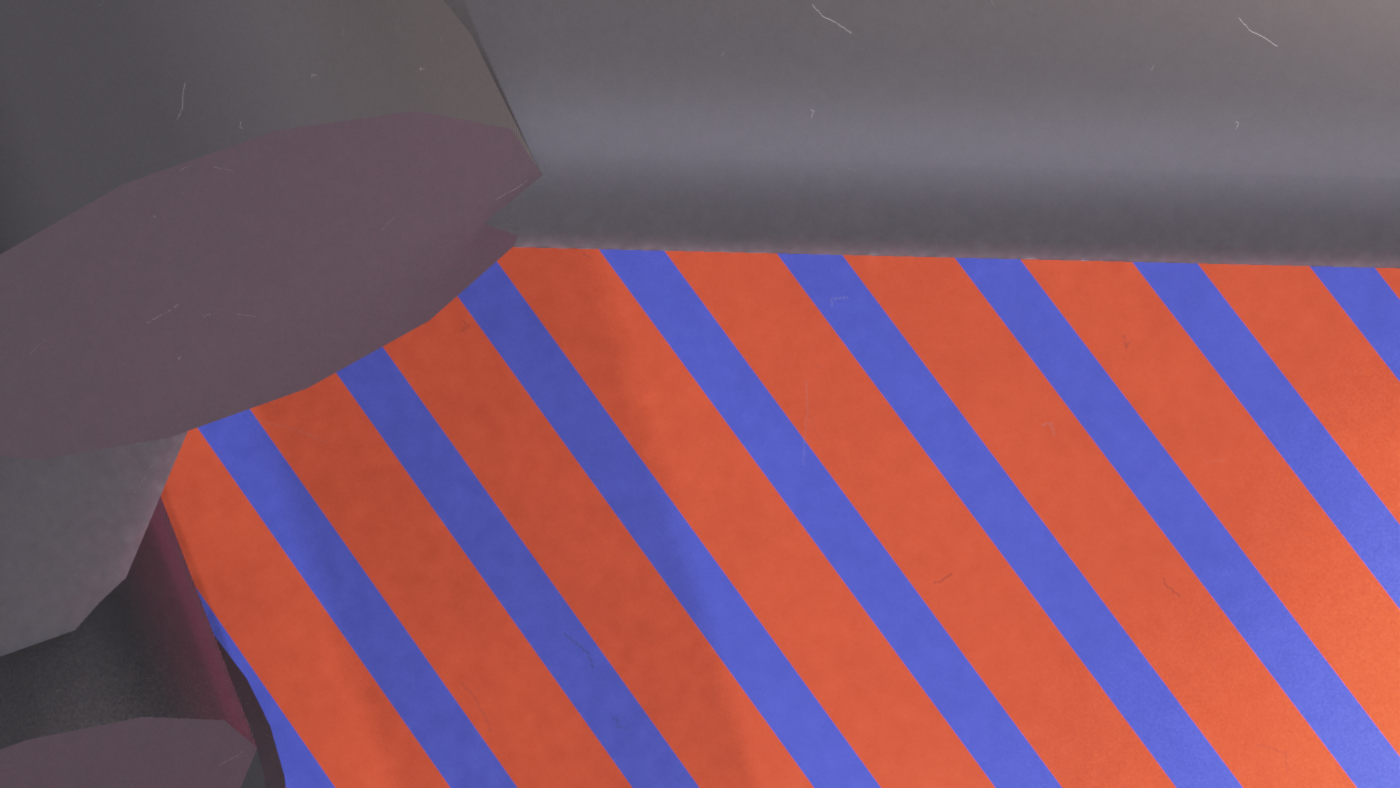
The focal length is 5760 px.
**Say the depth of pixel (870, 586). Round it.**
About 4 feet

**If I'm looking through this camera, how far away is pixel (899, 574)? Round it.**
About 4 feet

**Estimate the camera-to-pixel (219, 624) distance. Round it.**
About 4 feet

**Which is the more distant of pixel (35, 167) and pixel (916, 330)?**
Pixel (916, 330)

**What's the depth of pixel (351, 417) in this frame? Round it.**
About 4 feet

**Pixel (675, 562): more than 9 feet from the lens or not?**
No

